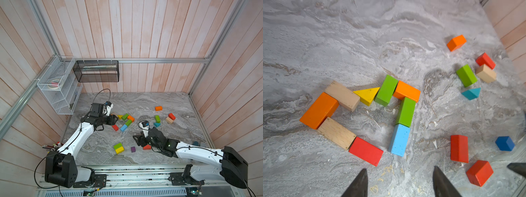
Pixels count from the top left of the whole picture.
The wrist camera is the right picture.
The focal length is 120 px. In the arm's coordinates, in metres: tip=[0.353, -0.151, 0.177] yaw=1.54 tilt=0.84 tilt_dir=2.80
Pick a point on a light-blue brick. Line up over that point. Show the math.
Light-blue brick: pixel (399, 139)
Spot straight below the gripper: (377, 158)
Error right in the picture ~ 0.042 m
Error up in the picture ~ 0.031 m
Picture right, in the arm's axes = (cos(yaw), sin(yaw)) = (cos(1.54), sin(1.54)) = (0.031, 1.000)
Picture up, in the arm's axes = (-sin(yaw), cos(yaw)) = (-1.000, 0.031)
Move = error right * picture right + error up * picture up = 0.042 * (0.031, 1.000) + 0.031 * (-1.000, 0.031) = (-0.030, 0.043) m
Goal = tip + move = (0.353, -0.151) + (-0.030, 0.043) = (0.323, -0.108) m
Length of the move = sqrt((-0.030)**2 + 0.043**2) = 0.052 m
Already lined up (within 0.02 m)? 0.052 >= 0.02, so no
